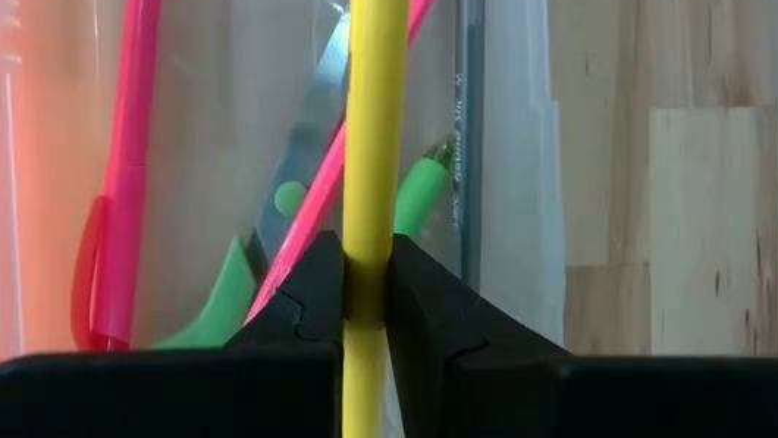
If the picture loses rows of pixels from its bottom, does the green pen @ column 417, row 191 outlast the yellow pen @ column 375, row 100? No
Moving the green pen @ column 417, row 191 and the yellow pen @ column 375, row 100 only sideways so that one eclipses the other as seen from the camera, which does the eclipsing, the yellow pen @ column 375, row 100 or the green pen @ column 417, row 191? The yellow pen
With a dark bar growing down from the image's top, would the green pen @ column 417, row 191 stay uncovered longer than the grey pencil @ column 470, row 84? Yes
